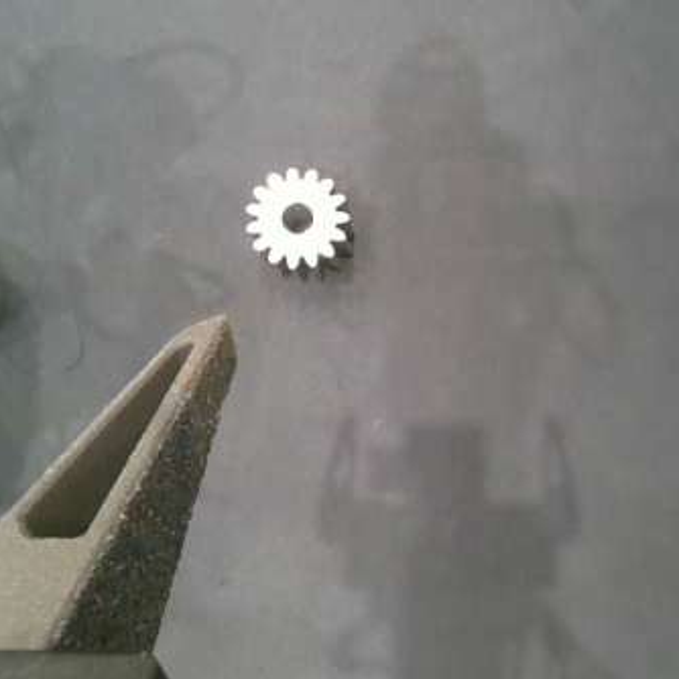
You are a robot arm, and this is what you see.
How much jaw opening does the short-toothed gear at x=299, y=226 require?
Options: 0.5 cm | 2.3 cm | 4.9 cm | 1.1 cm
4.9 cm
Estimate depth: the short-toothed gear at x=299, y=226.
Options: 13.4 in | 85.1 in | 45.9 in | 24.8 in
13.4 in
